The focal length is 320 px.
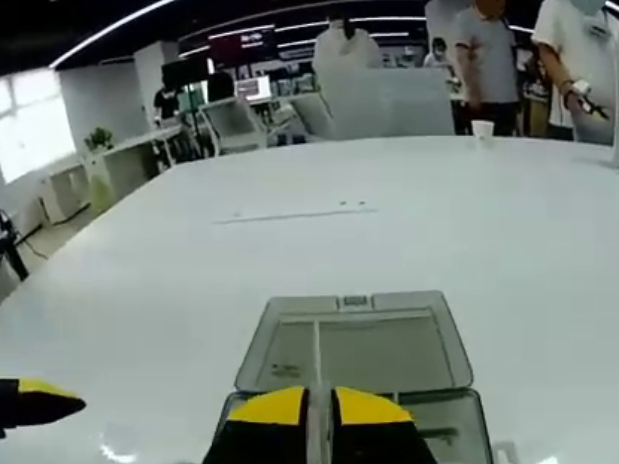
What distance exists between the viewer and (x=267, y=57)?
8.622ft

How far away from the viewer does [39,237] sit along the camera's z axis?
10.636ft

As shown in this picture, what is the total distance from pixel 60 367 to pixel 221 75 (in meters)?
2.267

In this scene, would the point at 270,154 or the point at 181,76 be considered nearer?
the point at 270,154

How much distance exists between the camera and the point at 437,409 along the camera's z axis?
171 mm

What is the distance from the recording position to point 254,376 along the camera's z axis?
21.1cm

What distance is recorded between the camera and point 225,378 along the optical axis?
0.254m

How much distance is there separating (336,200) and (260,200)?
162mm

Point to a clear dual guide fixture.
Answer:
(358,348)

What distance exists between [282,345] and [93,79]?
6.304 m

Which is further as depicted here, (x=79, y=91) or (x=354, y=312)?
(x=79, y=91)

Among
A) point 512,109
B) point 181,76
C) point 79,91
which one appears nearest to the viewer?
point 512,109

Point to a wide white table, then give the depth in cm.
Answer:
(254,258), 43.6 cm

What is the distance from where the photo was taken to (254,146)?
88.75 inches

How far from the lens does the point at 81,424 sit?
0.200m

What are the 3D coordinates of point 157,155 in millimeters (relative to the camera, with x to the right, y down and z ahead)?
(-2219, -1139, 4146)

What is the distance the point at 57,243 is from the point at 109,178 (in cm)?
107.8

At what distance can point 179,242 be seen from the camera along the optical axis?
52.6 cm

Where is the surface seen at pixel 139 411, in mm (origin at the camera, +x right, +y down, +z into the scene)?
(-155, 160, 221)
